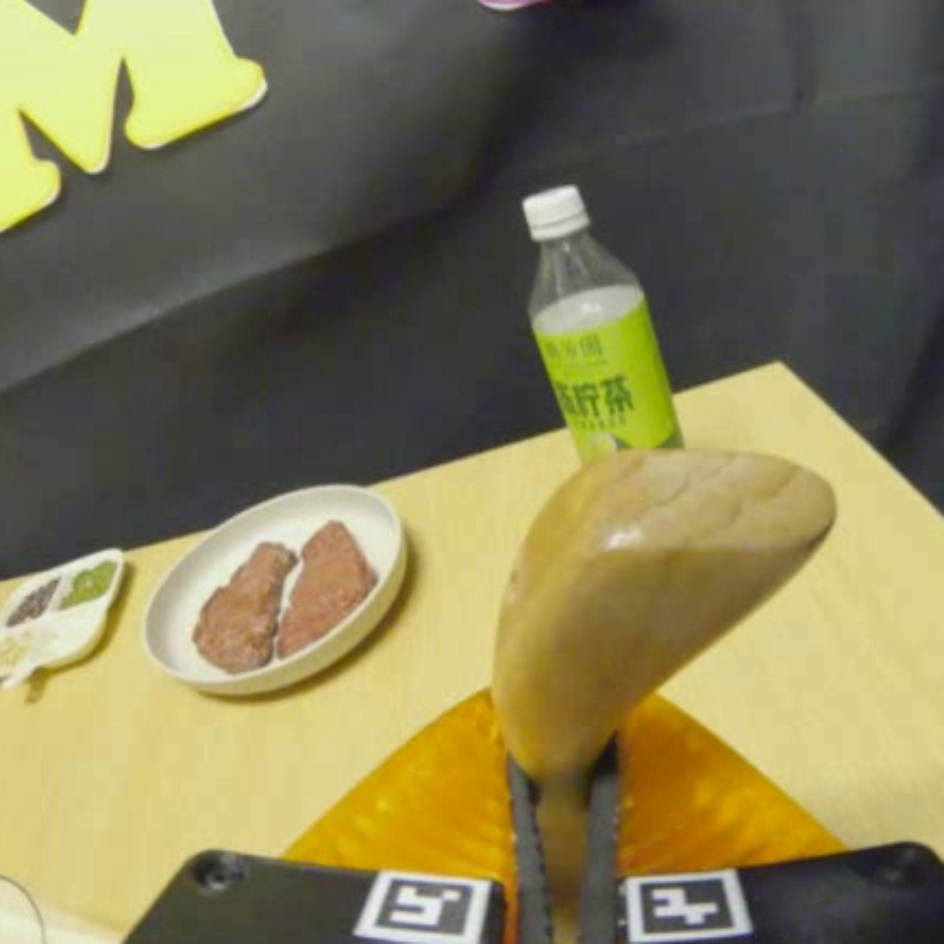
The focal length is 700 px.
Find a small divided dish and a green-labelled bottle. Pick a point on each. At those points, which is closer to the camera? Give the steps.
Small divided dish: pixel (51, 618), depth ≈ 45.0 cm
Green-labelled bottle: pixel (594, 342), depth ≈ 33.2 cm
Compare the depths: 33.2 < 45.0
Closer: green-labelled bottle
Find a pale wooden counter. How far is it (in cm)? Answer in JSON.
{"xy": [895, 701], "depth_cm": 23.0}
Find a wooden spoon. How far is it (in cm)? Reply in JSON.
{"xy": [634, 592], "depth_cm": 8.1}
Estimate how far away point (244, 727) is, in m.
0.326
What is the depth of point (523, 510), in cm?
45.4
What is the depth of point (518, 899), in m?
0.068
